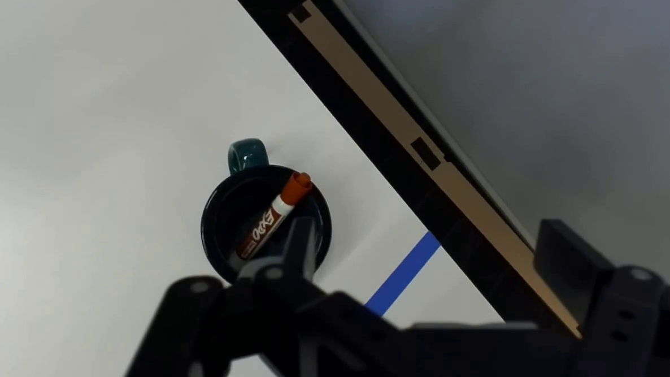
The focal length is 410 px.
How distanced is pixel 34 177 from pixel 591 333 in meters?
0.41

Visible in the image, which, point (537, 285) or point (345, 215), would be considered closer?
point (345, 215)

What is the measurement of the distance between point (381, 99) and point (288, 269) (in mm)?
1296

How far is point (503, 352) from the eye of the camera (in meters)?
0.09

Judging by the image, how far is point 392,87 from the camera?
4.522 ft

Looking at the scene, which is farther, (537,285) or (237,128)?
(537,285)

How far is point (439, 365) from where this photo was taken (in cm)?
7.3

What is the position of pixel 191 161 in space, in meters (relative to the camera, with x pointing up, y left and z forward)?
(0.026, 0.139, 0.405)

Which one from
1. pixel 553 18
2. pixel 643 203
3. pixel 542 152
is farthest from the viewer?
pixel 542 152

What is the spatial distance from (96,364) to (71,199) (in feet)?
0.46

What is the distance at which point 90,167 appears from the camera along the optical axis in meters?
0.38

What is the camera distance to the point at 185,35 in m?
0.42

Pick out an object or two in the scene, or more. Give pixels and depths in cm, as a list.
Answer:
- marker [273, 215]: 34.3 cm

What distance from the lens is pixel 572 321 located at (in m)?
1.47

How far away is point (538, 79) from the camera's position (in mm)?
984

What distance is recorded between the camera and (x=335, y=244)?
0.45 m

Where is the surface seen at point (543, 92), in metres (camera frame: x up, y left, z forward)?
(0.234, -0.509, 1.000)

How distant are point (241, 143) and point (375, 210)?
0.18m
